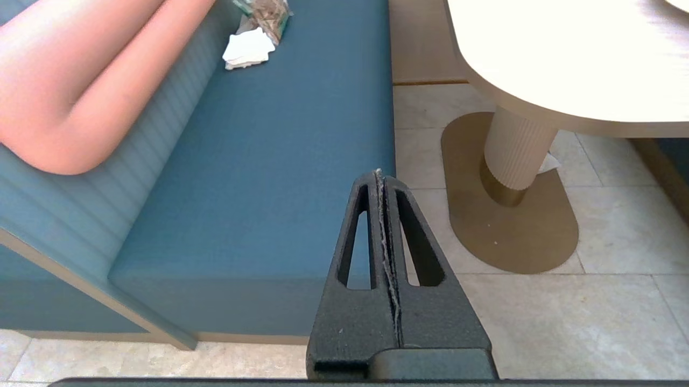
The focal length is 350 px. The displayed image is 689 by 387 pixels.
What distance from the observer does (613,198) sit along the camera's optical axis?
1084mm

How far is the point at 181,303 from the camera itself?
675mm

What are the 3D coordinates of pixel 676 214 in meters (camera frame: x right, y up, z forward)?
(0.999, -0.051, 1.026)

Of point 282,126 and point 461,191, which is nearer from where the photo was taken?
point 282,126

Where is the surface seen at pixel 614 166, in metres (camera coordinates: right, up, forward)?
(0.918, 0.106, 1.161)

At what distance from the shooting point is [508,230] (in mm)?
1045

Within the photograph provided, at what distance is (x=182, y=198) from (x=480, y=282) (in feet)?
2.56

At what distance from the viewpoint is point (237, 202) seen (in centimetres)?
64.7

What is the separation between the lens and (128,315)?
2.241 feet

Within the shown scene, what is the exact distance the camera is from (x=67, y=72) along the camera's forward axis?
0.48 m

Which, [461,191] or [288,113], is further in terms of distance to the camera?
[461,191]

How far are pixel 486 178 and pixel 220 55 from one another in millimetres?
888

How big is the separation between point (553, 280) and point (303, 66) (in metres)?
0.89

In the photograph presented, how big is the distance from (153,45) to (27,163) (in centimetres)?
31.4

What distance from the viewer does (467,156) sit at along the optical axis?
1.24 m

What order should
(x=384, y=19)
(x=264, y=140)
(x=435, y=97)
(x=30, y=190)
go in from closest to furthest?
(x=30, y=190), (x=264, y=140), (x=384, y=19), (x=435, y=97)

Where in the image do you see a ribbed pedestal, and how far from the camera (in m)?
(519, 150), 0.949 m

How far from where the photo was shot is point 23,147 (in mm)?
439
